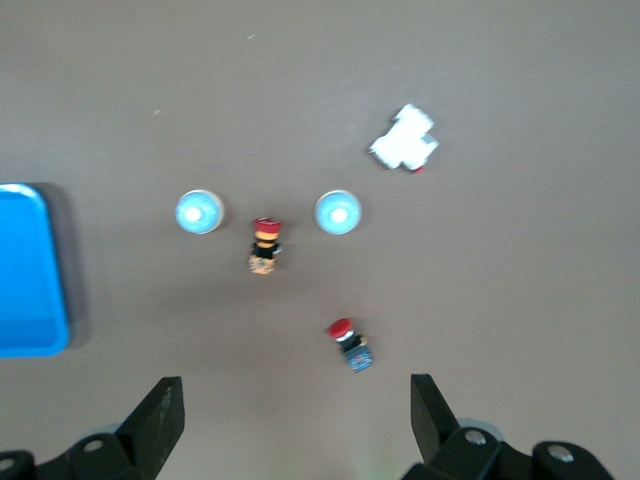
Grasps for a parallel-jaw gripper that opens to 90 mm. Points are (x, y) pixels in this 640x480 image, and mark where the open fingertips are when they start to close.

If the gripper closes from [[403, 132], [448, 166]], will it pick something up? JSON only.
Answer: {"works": false, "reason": "finger_hits_object"}

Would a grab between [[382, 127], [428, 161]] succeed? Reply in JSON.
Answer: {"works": true}

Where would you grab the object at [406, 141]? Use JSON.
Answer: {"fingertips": [[382, 125], [428, 163]]}

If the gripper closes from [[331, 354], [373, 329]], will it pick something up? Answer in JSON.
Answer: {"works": true}

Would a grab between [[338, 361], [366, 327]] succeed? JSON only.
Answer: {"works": true}

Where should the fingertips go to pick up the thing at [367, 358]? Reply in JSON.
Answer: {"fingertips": [[336, 350], [368, 332]]}

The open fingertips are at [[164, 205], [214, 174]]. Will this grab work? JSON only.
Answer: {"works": false, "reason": "slips"}

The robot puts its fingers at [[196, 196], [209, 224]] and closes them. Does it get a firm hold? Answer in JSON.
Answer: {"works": false, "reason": "too_narrow"}

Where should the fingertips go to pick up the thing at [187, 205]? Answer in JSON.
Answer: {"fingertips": [[191, 185], [214, 235]]}

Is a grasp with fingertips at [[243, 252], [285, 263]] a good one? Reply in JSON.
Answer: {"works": true}

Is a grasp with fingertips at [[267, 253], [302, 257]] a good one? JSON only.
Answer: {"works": false, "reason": "finger_hits_object"}

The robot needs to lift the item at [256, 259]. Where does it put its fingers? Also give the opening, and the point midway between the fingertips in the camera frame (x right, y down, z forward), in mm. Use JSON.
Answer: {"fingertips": [[248, 241], [287, 249]], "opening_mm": 58, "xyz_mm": [-80, 6, 573]}

